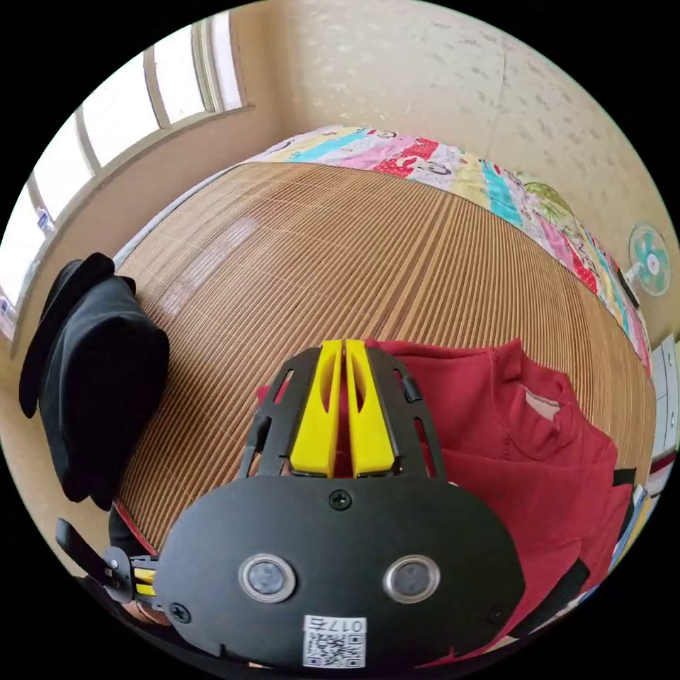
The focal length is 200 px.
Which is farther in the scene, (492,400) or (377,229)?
(377,229)

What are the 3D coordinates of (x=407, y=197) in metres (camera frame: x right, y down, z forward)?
(0.151, -0.338, 0.363)

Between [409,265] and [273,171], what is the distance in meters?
0.568

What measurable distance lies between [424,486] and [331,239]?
1.101ft

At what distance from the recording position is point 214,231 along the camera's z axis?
0.339 metres

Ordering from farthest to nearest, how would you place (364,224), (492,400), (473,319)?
(364,224) > (473,319) > (492,400)

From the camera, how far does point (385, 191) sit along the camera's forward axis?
37.3 centimetres

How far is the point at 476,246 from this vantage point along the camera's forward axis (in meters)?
0.297

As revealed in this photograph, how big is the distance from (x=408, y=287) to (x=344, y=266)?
94 millimetres

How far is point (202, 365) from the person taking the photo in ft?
0.714

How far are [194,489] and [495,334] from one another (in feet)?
1.399

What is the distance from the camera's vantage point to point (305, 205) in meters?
0.354

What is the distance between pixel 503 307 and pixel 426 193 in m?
0.342

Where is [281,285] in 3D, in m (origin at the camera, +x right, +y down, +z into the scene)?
(-0.084, -0.084, 0.262)

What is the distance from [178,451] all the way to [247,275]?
0.262m

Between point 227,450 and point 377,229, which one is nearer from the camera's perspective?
point 227,450

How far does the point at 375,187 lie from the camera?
381mm

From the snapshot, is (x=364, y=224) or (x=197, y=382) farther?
(x=364, y=224)

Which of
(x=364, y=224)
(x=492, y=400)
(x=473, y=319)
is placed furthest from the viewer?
(x=364, y=224)

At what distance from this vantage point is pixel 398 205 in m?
0.345

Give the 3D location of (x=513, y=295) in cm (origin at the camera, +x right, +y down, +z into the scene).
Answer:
(28.7, -8.3, 25.0)

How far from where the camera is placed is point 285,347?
223 millimetres

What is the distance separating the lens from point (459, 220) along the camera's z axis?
1.080ft
